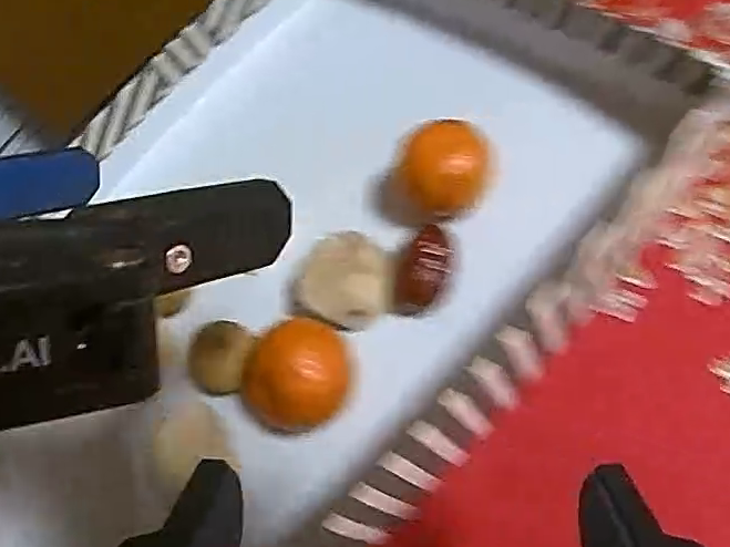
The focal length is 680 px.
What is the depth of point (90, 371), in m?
0.081
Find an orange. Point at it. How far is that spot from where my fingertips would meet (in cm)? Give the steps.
Where the fingertips would meet: pixel (411, 483), depth ≈ 12.9 cm
Orange: pixel (298, 371), depth ≈ 19.5 cm
Forward = object depth − fingertip depth = 19.5 − 12.9 = 6.6 cm
Right of the fingertips ≈ -3.2 cm
Down from the fingertips ≈ -1.5 cm
Distance = √(forward² + right² + down²) = √(6.6² + (-3.2)² + (-1.5)²) = 7.5 cm
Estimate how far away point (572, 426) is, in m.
0.193
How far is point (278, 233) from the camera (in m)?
0.145
